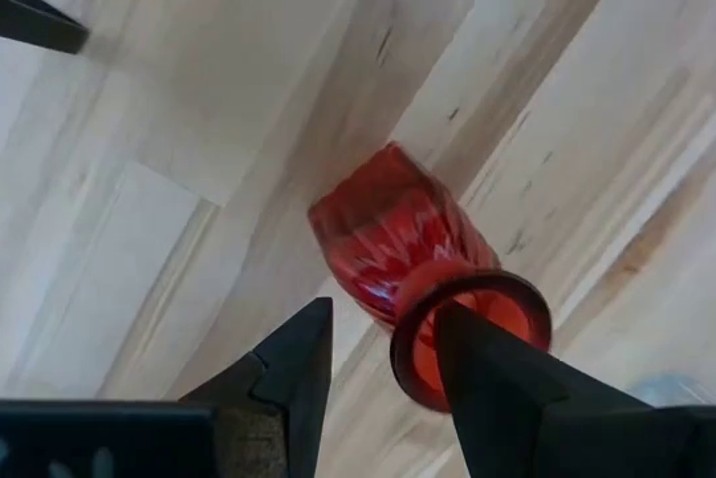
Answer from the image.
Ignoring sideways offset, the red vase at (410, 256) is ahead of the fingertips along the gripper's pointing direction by 0.6 in.
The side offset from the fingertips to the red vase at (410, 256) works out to 0.3 in right.
